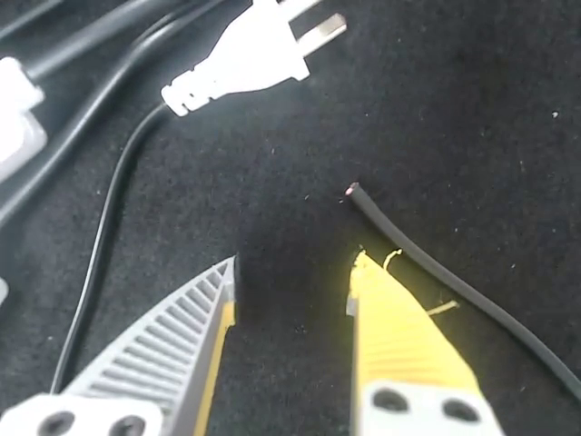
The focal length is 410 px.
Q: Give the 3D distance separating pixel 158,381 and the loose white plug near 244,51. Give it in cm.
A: approximately 8.1 centimetres
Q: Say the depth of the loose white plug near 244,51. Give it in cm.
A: approximately 10.8 centimetres
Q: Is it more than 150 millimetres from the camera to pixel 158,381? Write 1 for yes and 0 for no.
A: 0
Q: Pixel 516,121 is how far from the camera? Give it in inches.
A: approximately 5.4 inches
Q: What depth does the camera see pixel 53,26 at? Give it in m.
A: approximately 0.111 metres
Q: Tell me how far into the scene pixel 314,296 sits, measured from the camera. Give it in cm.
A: approximately 13.7 centimetres
